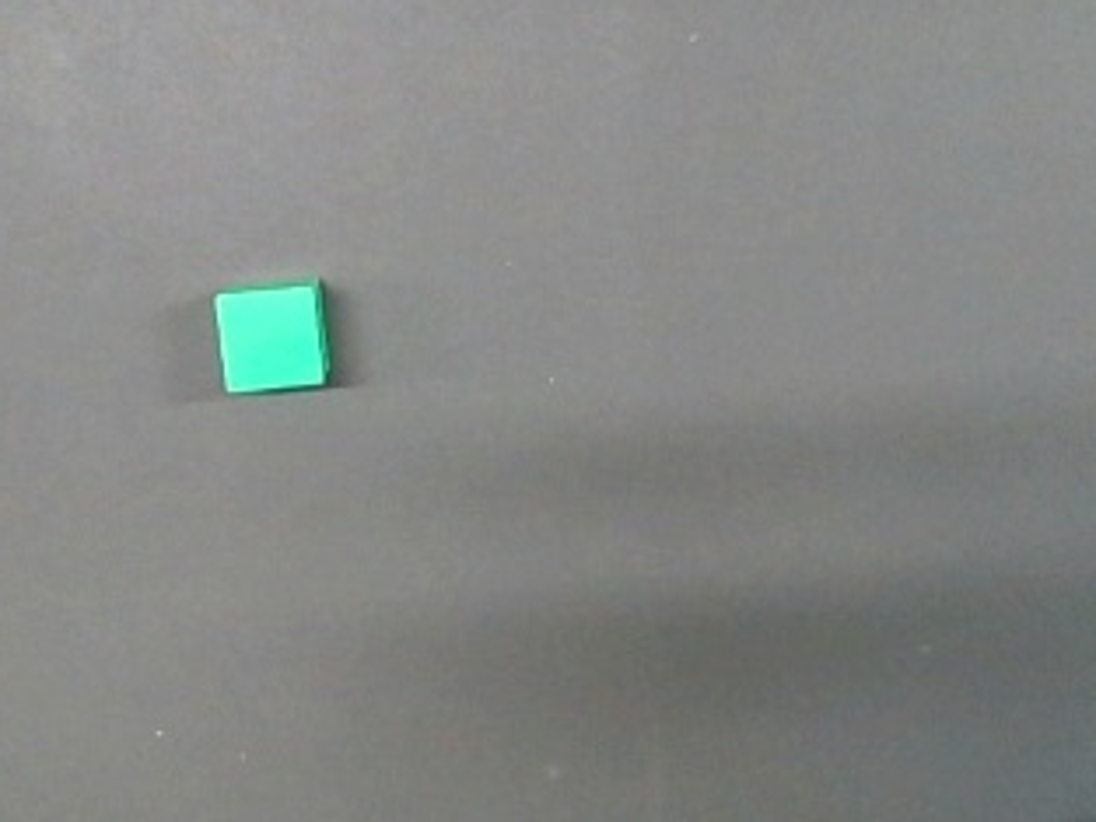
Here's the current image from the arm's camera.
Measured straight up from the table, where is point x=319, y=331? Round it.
2 cm.
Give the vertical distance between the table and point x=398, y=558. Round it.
0 cm.
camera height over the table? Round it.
51 cm.
